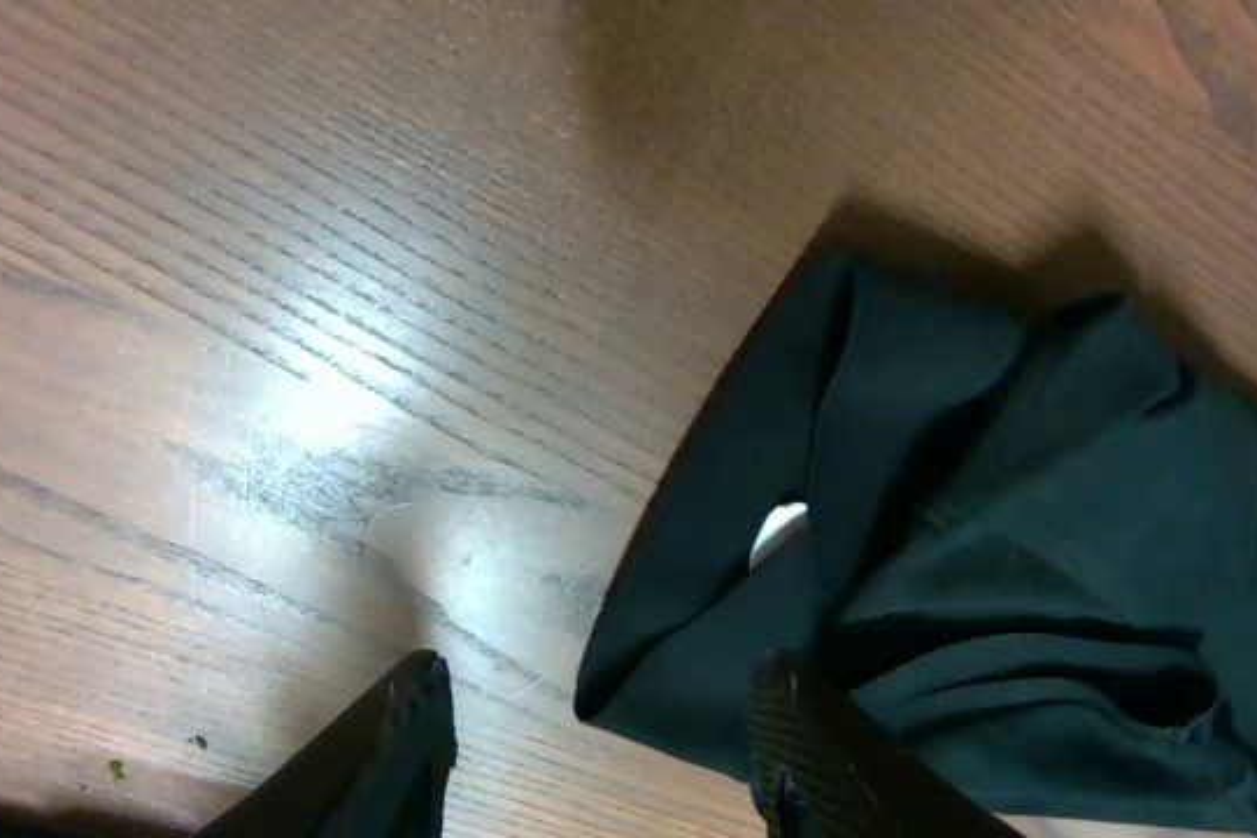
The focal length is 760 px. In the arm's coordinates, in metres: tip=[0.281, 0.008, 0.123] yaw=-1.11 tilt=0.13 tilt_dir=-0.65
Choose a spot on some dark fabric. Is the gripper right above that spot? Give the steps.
Dark fabric: pixel (1055, 580)
Going straight down, the gripper lands at: (548, 357)
Error right in the image: about 0.159 m
Error up in the image: about -0.070 m
Image right, in the arm's axes = (cos(yaw), sin(yaw)) = (cos(-1.11), sin(-1.11)) = (0.445, -0.896)
Image up, in the arm's axes = (-sin(yaw), cos(yaw)) = (0.896, 0.445)
Move = error right * image right + error up * image up = 0.159 * (0.445, -0.896) + (-0.070) * (0.896, 0.445) = (0.008, -0.174) m
New position = tip + move = (0.281, 0.008) + (0.008, -0.174) = (0.289, -0.166) m
Length of the move = sqrt(0.008^2 + (-0.174)^2) = 0.174 m
Lined up (within 0.02 m)? 0.174 >= 0.02, so no
